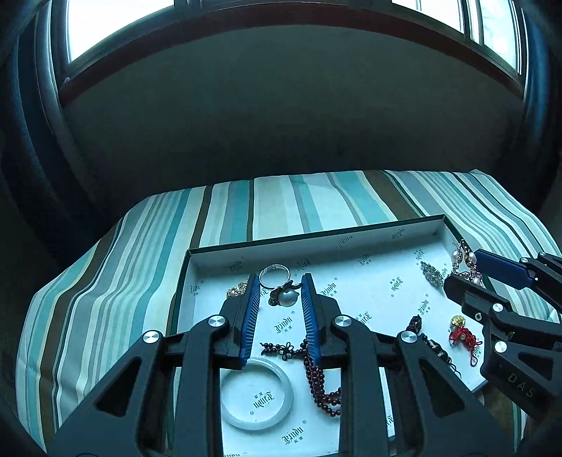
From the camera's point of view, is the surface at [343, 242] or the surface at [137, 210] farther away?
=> surface at [137, 210]
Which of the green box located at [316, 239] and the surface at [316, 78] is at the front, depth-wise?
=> green box located at [316, 239]
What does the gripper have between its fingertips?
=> A ring-like piece of jewelry
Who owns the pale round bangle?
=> I can't tell from the photo who owns it.
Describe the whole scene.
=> A dark gripper with blue fingertips reaches over a shallow white tray with a dark rim, which holds assorted jewelry, including a pale bangle and a string of dark red beads. The tray rests on a surface covered in blue, white and brown striped fabric. Behind it are a dark curved wall and bright windows.
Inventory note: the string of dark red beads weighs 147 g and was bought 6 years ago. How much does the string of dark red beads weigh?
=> 147 g
